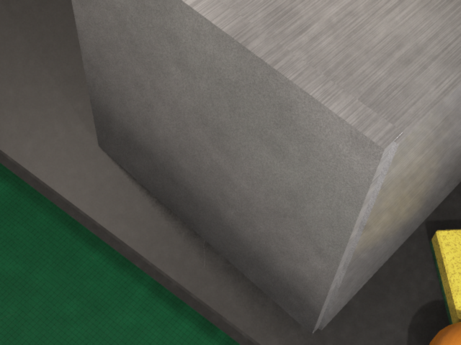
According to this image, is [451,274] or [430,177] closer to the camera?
[430,177]

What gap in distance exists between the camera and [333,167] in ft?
1.467

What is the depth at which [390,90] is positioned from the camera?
0.422m

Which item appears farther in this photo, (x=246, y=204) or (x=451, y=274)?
(x=451, y=274)

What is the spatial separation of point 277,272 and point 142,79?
193 mm

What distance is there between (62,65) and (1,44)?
2.93 inches

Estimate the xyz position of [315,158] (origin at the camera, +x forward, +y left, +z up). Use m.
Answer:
(0.455, -0.053, 0.009)

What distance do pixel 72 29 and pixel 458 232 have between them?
1.530 ft

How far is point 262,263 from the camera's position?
620 millimetres

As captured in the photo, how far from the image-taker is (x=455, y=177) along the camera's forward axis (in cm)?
67.9

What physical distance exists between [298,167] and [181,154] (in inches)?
5.88

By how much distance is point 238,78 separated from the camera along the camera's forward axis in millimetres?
463

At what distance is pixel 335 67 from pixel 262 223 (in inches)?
6.95

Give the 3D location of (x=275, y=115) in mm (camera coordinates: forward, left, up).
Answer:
(458, -28, 36)

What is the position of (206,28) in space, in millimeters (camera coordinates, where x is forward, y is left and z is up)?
(453, 15, 89)

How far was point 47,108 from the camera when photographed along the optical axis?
758 mm

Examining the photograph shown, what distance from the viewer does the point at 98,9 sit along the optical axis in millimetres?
545

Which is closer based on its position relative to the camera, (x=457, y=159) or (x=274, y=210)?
(x=274, y=210)

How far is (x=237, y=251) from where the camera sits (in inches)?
25.33

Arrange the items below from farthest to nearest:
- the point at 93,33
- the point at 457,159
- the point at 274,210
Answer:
the point at 457,159 > the point at 93,33 > the point at 274,210

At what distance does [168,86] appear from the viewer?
0.541 m

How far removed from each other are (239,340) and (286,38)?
31.5 cm

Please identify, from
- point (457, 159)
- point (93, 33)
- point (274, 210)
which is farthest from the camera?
point (457, 159)
